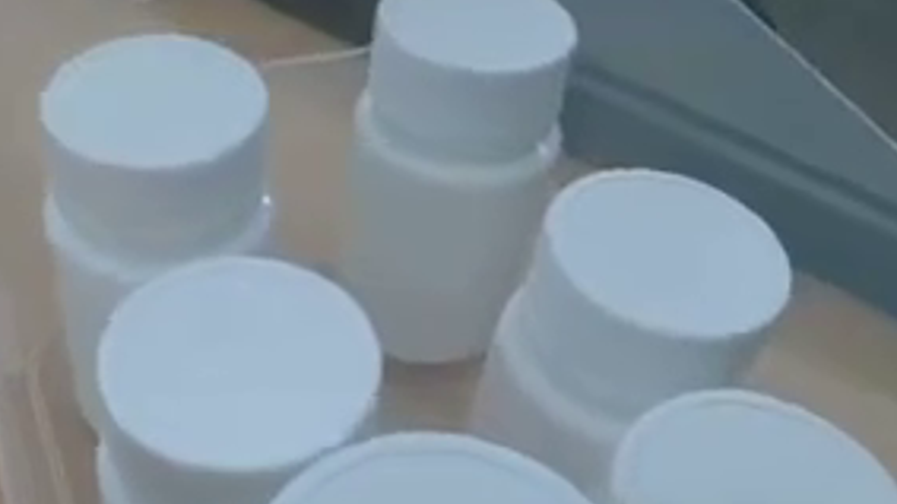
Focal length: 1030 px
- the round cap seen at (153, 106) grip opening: 0.033 meters.
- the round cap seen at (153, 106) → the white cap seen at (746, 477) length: 0.100 meters.
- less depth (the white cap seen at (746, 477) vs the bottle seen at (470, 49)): The white cap.
